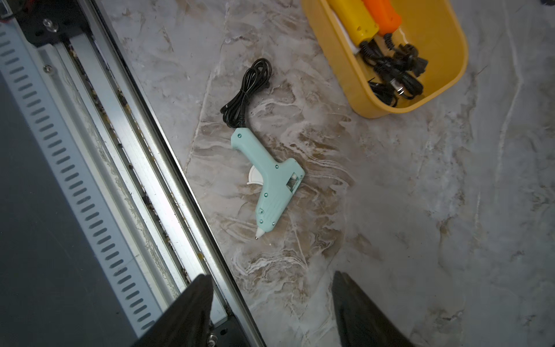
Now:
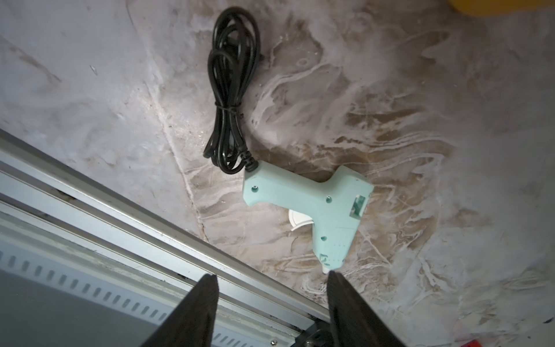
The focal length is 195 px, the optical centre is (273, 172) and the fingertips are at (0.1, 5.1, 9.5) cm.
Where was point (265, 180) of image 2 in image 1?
[247, 133]
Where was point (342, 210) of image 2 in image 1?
[282, 178]
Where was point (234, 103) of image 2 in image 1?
[249, 93]
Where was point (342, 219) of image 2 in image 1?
[281, 186]
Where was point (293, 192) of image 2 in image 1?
[259, 150]
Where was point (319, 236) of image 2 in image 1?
[263, 193]
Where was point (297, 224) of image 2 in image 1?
[252, 181]
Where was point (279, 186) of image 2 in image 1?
[254, 141]
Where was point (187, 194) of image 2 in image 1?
[193, 134]
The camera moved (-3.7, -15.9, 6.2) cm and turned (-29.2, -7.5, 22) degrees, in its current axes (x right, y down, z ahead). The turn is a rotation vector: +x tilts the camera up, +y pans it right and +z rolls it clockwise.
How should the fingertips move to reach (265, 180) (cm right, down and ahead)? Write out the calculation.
In image 1: (247, 133)
Lens distortion: small
With the camera's turn undone = (247, 133) rotated by (29.2, 7.5, -22) degrees = (231, 23)
Disparity in y = 23 − 180 = -157 px
Pixels from centre = 23 − 172 = -149 px
Depth = (focal length × move down − pixels from centre × move ahead) ÷ disparity = (195 × (-15.9) − (-149) × 6.2) ÷ (-157) = (-3100.5 − (-923.8)) ÷ (-157) = -2176.7 ÷ (-157) = 13.9 cm
Right of the camera = (x − centre x) × depth ÷ focal length = (265 − 273) × 13.9 ÷ 195 = -0.6 cm
Down from the camera = (y − centre y) × depth ÷ focal length = (180 − 172) × 13.9 ÷ 195 = 0.6 cm
From the fingertips = (right, down, depth) − fingertips = (-0.6, 0.6, 13.9) − (0.1, 5.1, 9.5) = (-0.7, -4.5, 4.4) cm
Between the fingers? no
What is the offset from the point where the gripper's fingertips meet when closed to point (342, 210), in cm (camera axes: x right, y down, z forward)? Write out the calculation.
In image 1: (282, 178)
Lens distortion: small
With the camera's turn undone = (282, 178) rotated by (29.2, 7.5, -22) degrees = (291, 62)
Disparity in y = 62 − 210 = -148 px
Pixels from centre = 62 − 172 = -110 px
Depth = (focal length × move down − pixels from centre × move ahead) ÷ disparity = (195 × (-15.9) − (-110) × 6.2) ÷ (-148) = (-3100.5 − (-682)) ÷ (-148) = -2418.5 ÷ (-148) = 16.3 cm
Right of the camera ≈ 5.8 cm
Down from the camera ≈ 3.0 cm
From the fingertips = (right, down, depth) − fingertips = (5.8, 3.0, 16.3) − (0.1, 5.1, 9.5) = (5.7, -2.1, 6.8) cm
Between the fingers? no
